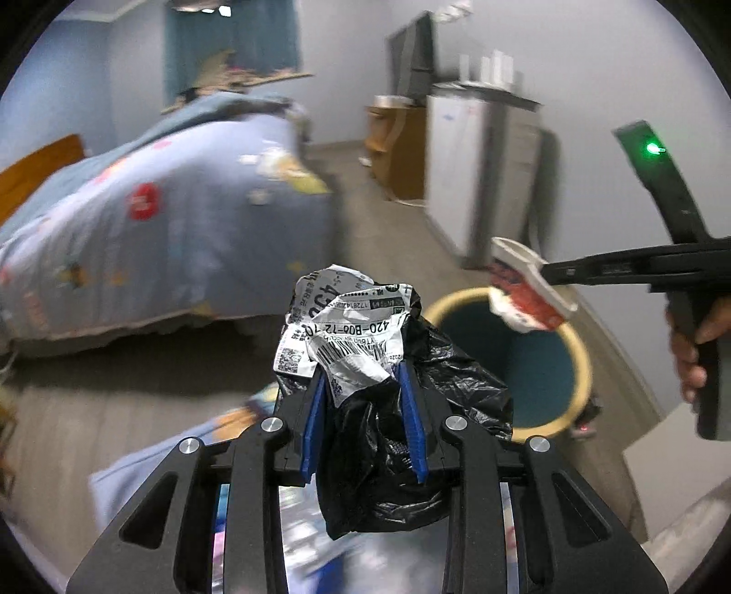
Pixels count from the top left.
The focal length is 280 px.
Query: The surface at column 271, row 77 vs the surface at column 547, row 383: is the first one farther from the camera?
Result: Yes
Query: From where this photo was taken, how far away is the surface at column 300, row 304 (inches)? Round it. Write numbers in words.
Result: Six inches
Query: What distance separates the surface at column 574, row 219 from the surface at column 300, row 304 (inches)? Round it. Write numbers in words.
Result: Thirty-four inches
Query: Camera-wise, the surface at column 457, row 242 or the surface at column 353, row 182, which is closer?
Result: The surface at column 457, row 242
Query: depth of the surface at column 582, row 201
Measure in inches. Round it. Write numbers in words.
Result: Twenty-four inches
